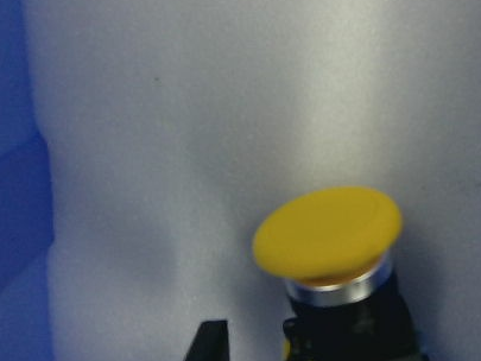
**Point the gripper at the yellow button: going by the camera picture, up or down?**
up

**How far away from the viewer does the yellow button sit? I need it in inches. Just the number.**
5.7

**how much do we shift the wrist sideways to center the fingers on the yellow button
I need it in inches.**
left 0.3

